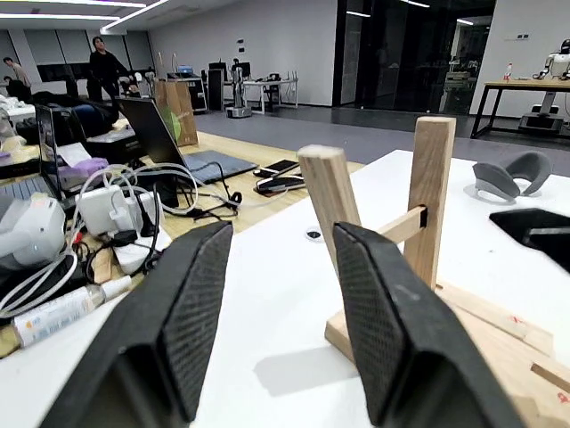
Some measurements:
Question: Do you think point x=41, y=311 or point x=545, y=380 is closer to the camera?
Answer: That would be point x=545, y=380.

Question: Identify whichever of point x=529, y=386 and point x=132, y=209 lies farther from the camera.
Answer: The farther one is point x=132, y=209.

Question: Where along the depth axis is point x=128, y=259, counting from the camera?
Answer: That's 18.3 in.

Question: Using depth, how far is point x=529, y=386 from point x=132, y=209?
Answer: The distance is about 23.8 in.

